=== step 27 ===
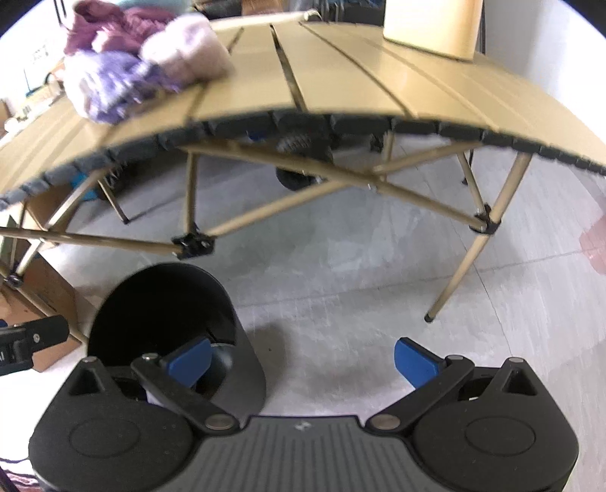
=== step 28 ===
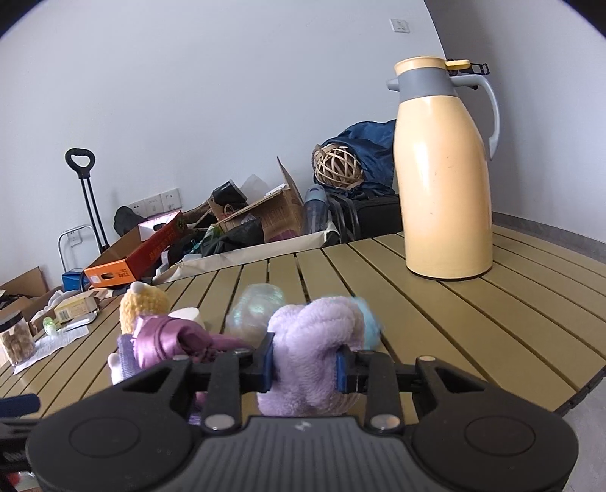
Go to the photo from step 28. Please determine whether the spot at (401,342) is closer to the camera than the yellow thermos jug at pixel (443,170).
yes
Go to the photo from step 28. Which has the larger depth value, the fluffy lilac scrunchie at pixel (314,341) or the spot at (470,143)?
spot at (470,143)
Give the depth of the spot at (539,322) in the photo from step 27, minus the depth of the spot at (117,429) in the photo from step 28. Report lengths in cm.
51.6
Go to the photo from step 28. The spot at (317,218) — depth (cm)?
76.0
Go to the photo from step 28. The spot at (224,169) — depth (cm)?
108.1
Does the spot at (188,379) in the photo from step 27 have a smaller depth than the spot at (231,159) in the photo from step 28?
yes
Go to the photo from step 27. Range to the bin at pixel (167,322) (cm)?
43.4
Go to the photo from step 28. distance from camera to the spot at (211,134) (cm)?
103.0
